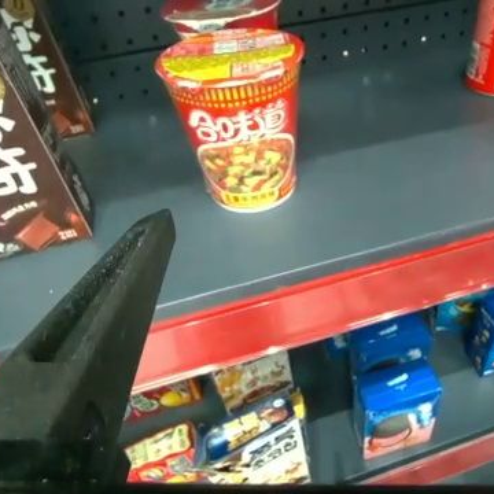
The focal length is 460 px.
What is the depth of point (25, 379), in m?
0.072
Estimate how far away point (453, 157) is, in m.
0.381
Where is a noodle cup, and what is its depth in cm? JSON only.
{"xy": [228, 70], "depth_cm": 26.6}
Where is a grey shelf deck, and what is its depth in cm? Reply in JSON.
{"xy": [427, 170], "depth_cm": 36.9}
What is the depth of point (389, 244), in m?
0.307
